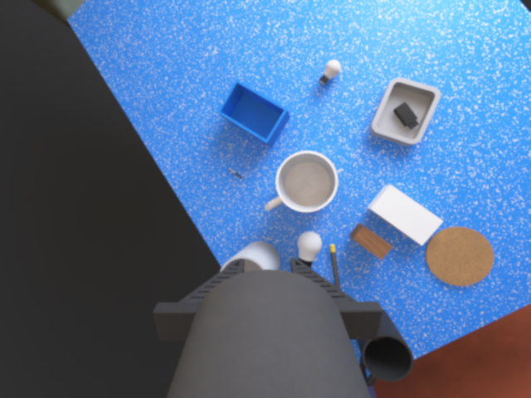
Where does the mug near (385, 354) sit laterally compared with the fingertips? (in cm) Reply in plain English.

18.7 cm to the right, roughly.

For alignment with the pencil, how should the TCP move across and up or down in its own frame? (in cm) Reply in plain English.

The move is 12.0 cm to the right and 16.2 cm down.

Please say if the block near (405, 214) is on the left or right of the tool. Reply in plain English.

Pretty sure it's right.

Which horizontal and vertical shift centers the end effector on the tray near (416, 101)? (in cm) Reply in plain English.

24.8 cm to the right and 10.9 cm up in the end effector's frame.

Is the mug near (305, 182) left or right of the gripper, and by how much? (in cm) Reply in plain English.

I'd say 7.1 cm to the right.

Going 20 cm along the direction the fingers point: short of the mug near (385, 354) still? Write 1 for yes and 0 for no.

0

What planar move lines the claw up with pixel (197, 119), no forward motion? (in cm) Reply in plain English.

Go 13.7 cm to the left and 7.8 cm up.

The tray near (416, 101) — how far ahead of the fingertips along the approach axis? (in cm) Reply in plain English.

About 29.0 cm, forward only.

